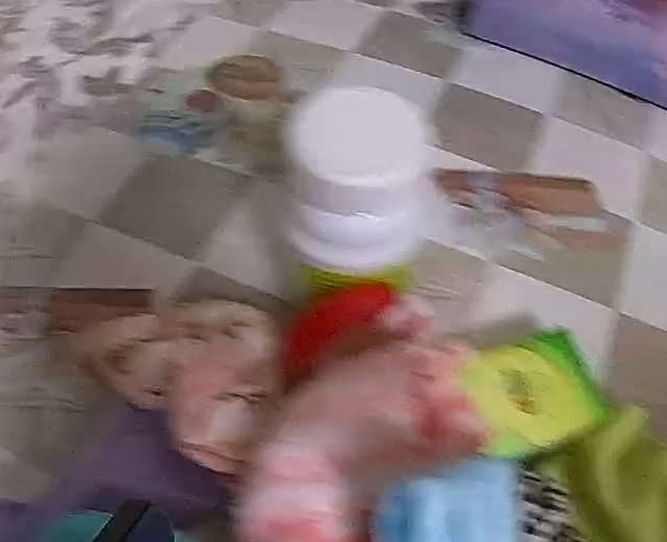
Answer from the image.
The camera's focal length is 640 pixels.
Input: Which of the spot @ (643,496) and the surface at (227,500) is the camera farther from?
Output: the surface at (227,500)
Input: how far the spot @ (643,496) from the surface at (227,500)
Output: 164 mm
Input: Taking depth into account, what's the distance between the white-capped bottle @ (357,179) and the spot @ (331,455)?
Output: 91 mm
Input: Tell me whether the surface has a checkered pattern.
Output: Yes, it has a pattern of light and grayish-brown checks.
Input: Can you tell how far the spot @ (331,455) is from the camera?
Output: 204 mm
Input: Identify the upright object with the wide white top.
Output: It looks like a bottle or container with a white cap.
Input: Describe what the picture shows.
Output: A blurry view of a white-topped container standing on a checkered, picture-printed surface, with a jumble of colorful items in front of it.
